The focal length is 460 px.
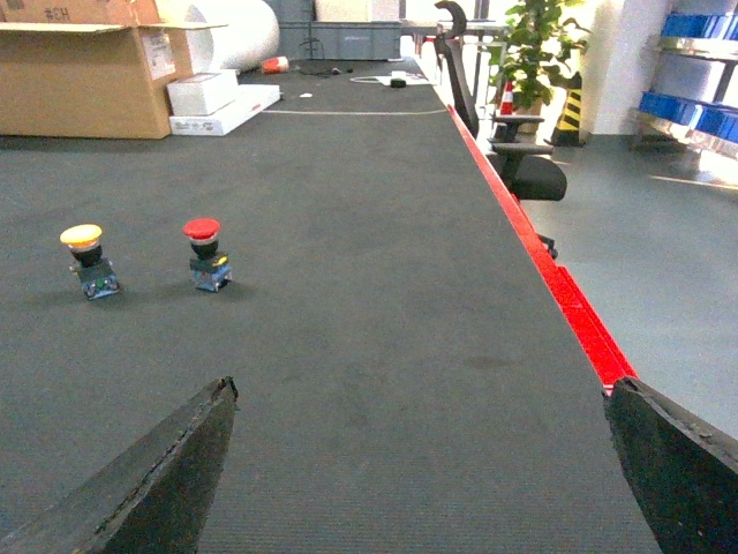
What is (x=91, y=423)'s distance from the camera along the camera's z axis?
37.5 centimetres

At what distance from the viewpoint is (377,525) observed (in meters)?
0.305

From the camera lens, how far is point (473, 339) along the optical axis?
0.472 metres

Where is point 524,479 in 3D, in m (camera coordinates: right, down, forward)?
(0.106, 0.139, 0.334)

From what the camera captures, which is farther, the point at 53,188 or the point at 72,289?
the point at 53,188

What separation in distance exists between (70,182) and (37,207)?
12.2 centimetres

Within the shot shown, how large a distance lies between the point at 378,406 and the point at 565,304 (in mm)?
272

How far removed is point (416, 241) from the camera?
675mm

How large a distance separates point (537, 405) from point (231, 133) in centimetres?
109.5

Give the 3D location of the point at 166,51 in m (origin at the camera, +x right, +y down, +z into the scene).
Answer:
(-0.526, -0.593, 1.153)

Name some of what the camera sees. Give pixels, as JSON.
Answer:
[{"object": "metal rack", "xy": [675, 129]}]

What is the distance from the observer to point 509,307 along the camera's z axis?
52.6cm

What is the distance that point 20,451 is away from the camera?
0.351 m

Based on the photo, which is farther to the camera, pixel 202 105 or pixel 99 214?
pixel 202 105

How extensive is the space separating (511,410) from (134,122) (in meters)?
1.135

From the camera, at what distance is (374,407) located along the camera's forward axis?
39.0 cm

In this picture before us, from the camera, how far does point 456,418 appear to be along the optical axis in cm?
38.1

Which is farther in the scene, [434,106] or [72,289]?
[434,106]
